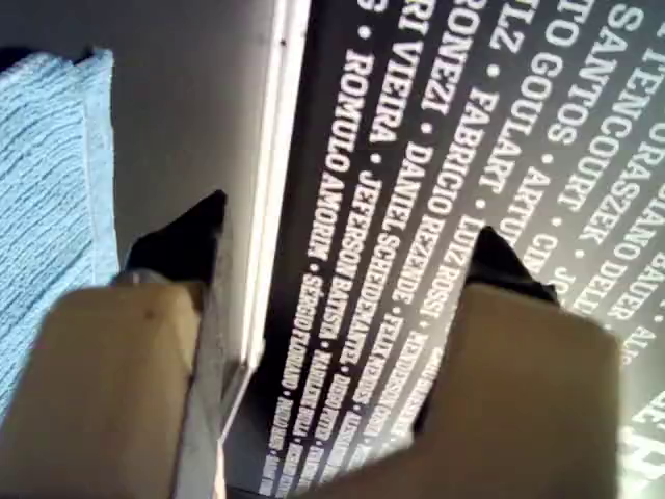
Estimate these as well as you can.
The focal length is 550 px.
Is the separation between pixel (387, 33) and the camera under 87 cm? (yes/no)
yes

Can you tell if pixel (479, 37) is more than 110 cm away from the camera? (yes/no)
no

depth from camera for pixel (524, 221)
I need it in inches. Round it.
25 in

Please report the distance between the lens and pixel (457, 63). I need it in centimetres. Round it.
54 cm

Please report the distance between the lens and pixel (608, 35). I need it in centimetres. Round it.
49 cm

